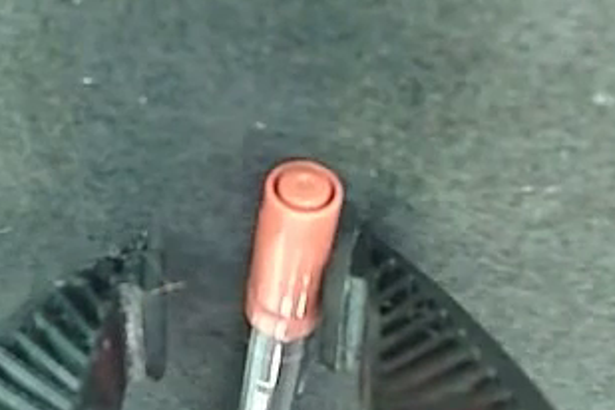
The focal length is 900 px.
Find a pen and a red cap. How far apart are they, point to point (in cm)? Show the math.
Pen: pixel (261, 407), depth: about 14.3 cm
Red cap: pixel (291, 237), depth: about 11.9 cm
Gap across the image: about 3.0 cm
Depth gap = 14.3 - 11.9 = 2.4 cm
Straight-line distance = sqrt(gap across the image^2 + depth gap^2) = sqrt(3.0^2 + 2.4^2) = 3.8 cm
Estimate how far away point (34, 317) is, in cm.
10.9
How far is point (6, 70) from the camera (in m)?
0.116
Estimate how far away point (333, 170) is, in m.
0.119
